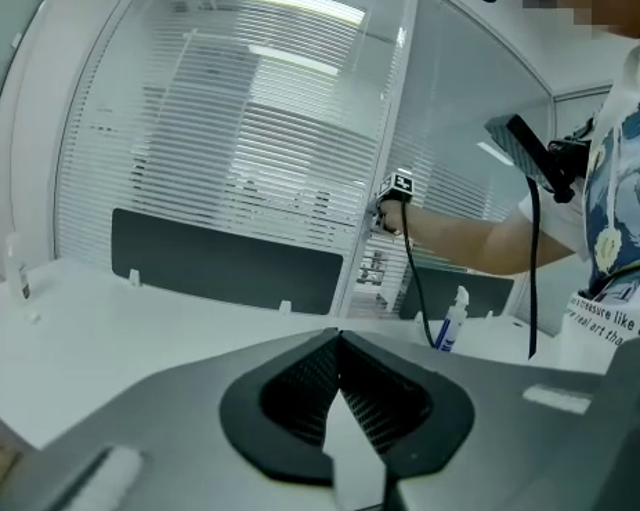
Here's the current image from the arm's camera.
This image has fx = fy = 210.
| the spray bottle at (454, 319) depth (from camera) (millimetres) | 589 |
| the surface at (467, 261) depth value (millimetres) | 364 |
